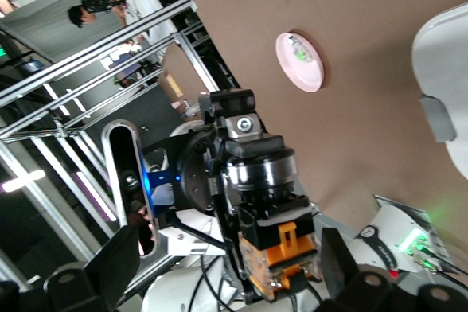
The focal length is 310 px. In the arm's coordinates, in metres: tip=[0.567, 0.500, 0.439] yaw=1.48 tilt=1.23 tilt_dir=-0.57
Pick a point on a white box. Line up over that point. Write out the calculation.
White box: at (465, 89)
Spot straight below the gripper: (236, 231)
Gap right in the picture ~ 0.021 m
Gap up in the picture ~ -0.101 m (measured in the arm's xy plane; from this camera angle, the point appears above the landing spot)
Picture right, in the arm's axes = (cos(yaw), sin(yaw)) = (cos(1.48), sin(1.48)) = (0.091, 0.996)
Picture up, in the arm's axes = (-sin(yaw), cos(yaw)) = (-0.996, 0.091)
Move = gap right * picture right + gap up * picture up = 0.021 * (0.091, 0.996) + (-0.101) * (-0.996, 0.091) = (0.103, 0.012) m
Target = tip + move = (0.567, 0.500) + (0.103, 0.012) = (0.670, 0.512) m
Distance to move = sqrt(0.103**2 + 0.012**2) = 0.104 m
Already lined up (within 0.02 m)? 0.104 >= 0.02, so no
